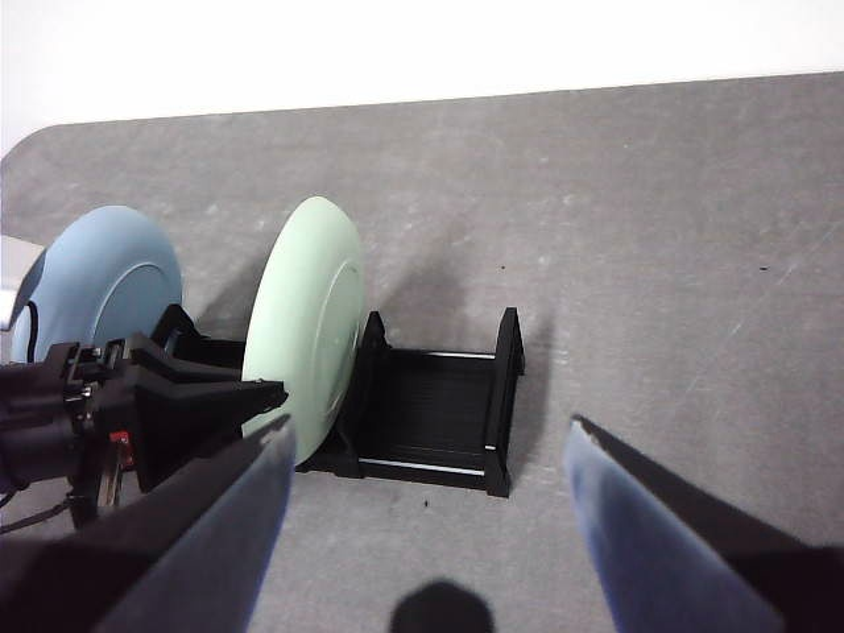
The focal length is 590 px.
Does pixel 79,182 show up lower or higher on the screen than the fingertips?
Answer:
higher
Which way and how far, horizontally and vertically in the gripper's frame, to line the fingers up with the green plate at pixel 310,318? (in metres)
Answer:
0.073 metres left, 0.060 metres down
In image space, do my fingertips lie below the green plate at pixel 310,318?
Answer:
yes
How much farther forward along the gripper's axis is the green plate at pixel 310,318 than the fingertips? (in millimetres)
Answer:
220 millimetres
